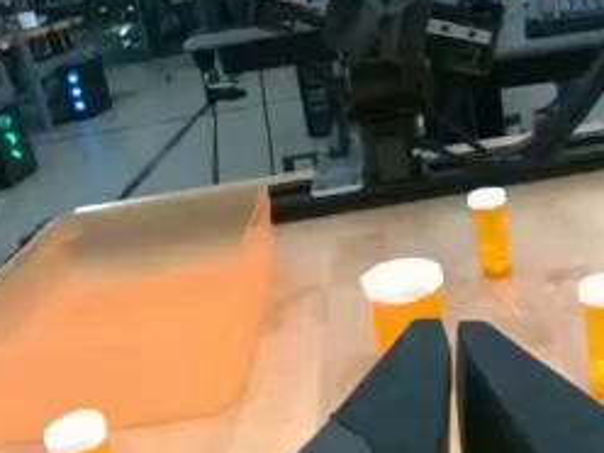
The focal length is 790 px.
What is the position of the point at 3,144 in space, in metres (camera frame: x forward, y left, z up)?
(4.597, 1.655, 0.458)

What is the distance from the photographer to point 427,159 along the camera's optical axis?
782 mm

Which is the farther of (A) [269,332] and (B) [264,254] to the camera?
(B) [264,254]

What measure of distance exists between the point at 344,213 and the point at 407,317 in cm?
34.2

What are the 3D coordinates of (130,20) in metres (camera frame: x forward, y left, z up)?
(5.034, 1.055, 1.284)

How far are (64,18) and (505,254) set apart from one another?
4.883 meters

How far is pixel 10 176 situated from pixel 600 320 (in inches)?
183.85

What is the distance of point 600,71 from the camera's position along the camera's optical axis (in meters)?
0.706

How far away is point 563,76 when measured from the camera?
3.479 feet

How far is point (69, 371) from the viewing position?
45.4cm

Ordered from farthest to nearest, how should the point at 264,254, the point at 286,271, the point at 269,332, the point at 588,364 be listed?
the point at 286,271 → the point at 264,254 → the point at 269,332 → the point at 588,364

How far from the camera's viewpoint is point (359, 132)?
751 millimetres

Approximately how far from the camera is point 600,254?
0.553 m

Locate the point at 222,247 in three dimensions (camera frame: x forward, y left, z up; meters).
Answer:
(0.677, 0.065, -0.017)

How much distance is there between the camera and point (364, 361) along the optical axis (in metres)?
0.484

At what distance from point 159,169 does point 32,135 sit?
1.548 meters

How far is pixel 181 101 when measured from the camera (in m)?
5.639

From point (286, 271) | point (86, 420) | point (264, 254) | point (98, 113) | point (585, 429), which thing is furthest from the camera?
point (98, 113)

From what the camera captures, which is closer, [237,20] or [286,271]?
[286,271]

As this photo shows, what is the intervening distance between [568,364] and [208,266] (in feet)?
1.125

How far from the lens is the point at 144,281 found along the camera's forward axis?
0.686m

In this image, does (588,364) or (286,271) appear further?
(286,271)

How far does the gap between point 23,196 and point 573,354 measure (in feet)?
14.404
